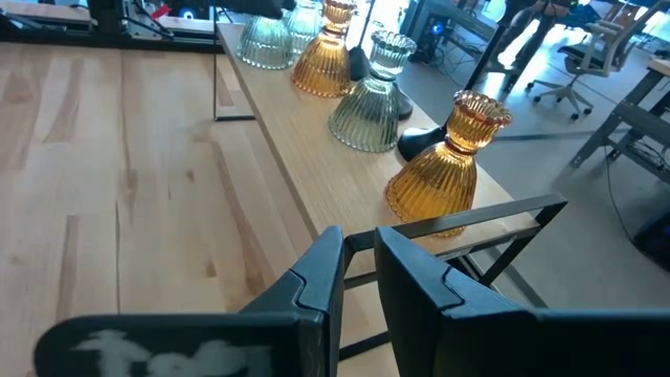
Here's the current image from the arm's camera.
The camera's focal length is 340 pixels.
Prompt: How far does pixel (408, 184) lie from the point of view of this shot?
A) 25.5 centimetres
B) 16.6 centimetres
C) 39.1 centimetres
D) 59.9 centimetres
Response: A

Prompt: How far does pixel (595, 164) lie from the point of view of this shot?
A) 2533.9 centimetres
B) 269.5 centimetres
C) 1200.6 centimetres
D) 568.8 centimetres
Response: B

Prompt: How far does pixel (508, 94) lie from the point of view of this shot?
A) 168.1 centimetres
B) 340.4 centimetres
Response: B

Prompt: How far does pixel (259, 189) lie from the point of view of this shot?
A) 44.6 centimetres
B) 82.2 centimetres
C) 151.7 centimetres
Response: A

